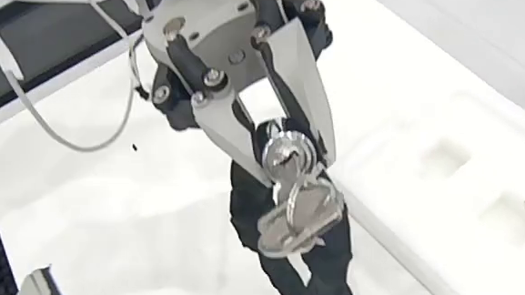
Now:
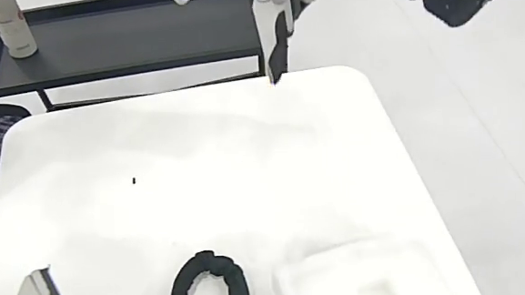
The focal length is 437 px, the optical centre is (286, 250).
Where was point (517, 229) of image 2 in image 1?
[504, 92]
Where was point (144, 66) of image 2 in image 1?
[80, 53]
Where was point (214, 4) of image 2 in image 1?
out of view
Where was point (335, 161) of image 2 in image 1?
[333, 54]
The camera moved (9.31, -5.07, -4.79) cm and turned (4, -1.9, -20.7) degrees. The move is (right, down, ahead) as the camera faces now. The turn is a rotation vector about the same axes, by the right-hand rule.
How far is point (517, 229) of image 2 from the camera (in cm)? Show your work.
Same point in image 1: (504, 92)
Lens distortion: too large to triangulate
Estimated depth ≈ 130.0 cm
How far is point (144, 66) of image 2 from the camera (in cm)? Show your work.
Same point in image 1: (80, 53)
Lens distortion: small
With the camera's turn undone = (80, 53) rotated by (-4, 1.9, 20.7) degrees = (177, 36)
Shift in x = 177 − 144 = 33 px
Pixels from centre = 177 − 286 = -109 px
Depth = (focal length × move right − pixels from centre × move ahead) / shift = (437 × 9.31 − (-109) × (-4.79)) / 33 = (4068.47 − 522.11) / 33 = 3546.36 / 33 = 107.5 cm
